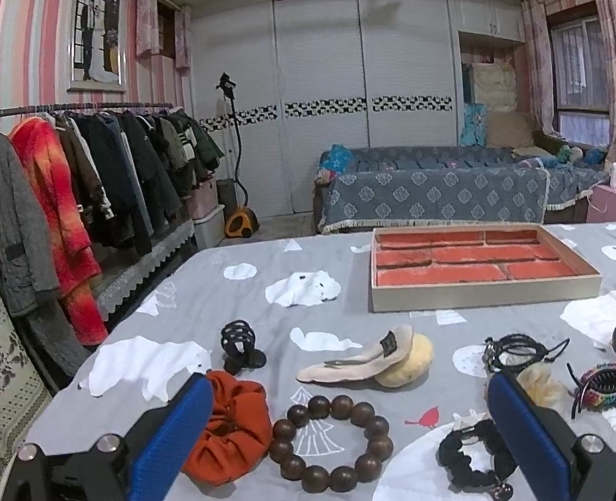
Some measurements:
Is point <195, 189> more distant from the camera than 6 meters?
No
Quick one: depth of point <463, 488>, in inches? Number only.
6.6
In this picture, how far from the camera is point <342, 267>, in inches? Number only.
21.5
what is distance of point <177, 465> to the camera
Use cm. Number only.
7.6
